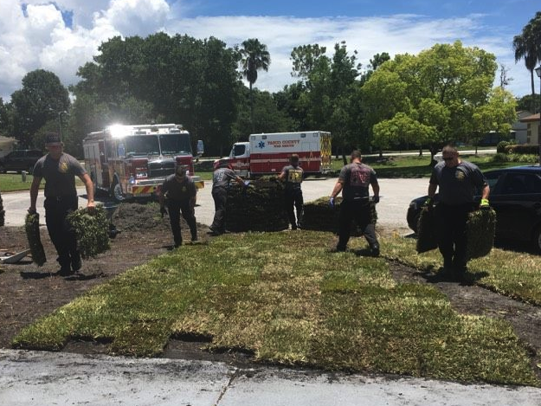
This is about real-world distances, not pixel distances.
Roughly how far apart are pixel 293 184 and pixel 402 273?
481 cm

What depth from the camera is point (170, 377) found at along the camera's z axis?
12.9 feet

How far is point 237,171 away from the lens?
31.1 meters

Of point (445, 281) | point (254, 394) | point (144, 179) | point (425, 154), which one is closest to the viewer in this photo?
point (254, 394)

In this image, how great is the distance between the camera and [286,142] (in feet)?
97.5

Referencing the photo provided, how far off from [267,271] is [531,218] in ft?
14.2

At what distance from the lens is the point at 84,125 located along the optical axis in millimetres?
46394

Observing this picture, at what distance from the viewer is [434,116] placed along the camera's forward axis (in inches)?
1216

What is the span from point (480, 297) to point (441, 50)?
1152 inches

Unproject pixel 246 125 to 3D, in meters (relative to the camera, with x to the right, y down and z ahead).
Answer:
(-2.51, -7.95, 53.94)

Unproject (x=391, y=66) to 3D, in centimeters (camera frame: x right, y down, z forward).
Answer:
(789, -891, 3418)

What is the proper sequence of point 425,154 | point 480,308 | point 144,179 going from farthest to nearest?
point 425,154 > point 144,179 > point 480,308

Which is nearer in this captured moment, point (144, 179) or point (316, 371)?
point (316, 371)

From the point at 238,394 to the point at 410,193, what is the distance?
56.4ft

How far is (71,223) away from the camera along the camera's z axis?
6741mm

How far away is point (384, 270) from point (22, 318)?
14.5 ft

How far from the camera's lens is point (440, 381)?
3.75m

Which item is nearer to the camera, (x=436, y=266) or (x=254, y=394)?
(x=254, y=394)

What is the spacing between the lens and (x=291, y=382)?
380 cm

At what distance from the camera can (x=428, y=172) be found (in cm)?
3258

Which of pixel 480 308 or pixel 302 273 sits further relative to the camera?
pixel 302 273

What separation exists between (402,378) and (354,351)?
0.51m

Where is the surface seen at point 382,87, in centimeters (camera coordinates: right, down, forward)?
(700, -727, 3288)
